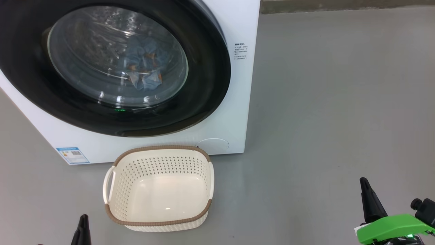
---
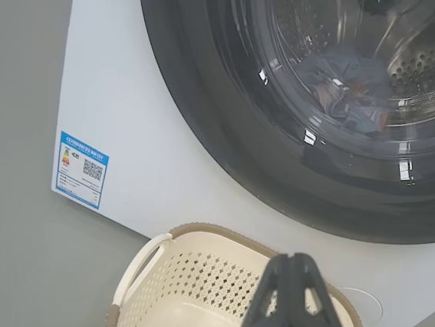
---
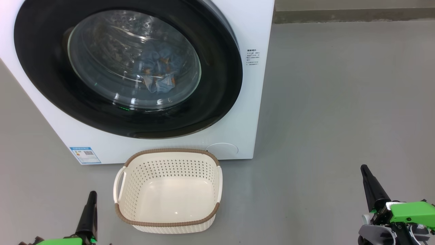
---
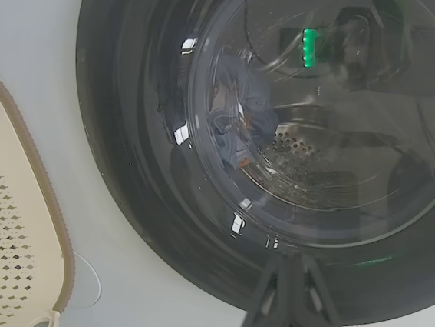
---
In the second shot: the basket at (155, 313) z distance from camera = 50.7cm
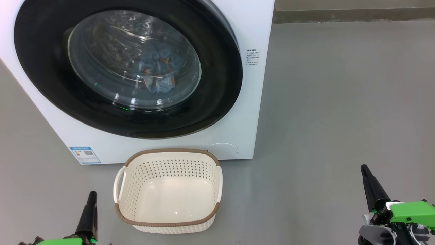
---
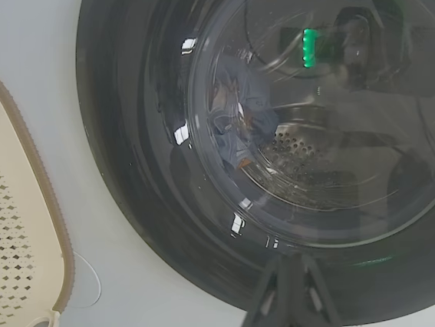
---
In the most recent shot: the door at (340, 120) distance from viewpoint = 37.6cm
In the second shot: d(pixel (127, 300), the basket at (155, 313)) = 13.3cm
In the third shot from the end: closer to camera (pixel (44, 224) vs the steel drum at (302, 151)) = the steel drum at (302, 151)
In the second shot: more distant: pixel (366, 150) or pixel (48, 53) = pixel (48, 53)
